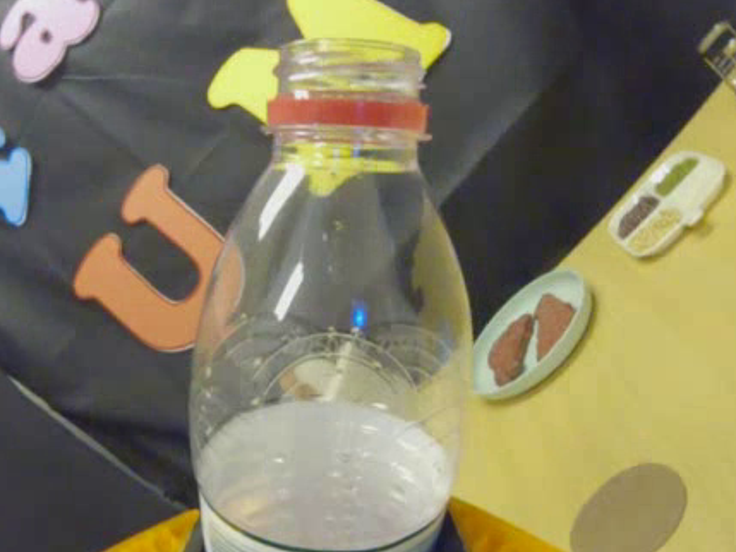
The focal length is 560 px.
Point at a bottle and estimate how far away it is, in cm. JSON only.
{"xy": [330, 379], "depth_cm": 9.1}
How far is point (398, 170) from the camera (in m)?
0.094
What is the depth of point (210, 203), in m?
0.941
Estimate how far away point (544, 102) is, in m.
0.764
